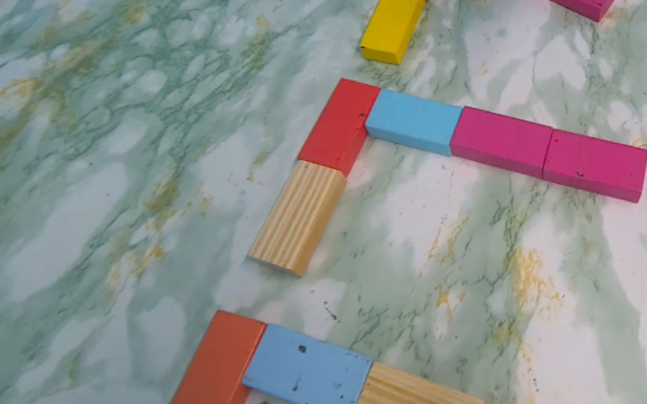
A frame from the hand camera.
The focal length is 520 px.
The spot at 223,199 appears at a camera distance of 37.0 centimeters.
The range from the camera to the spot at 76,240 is 39.1 centimeters.
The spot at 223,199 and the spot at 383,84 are 12.3 centimeters apart.
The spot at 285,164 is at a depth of 36.6 centimeters.
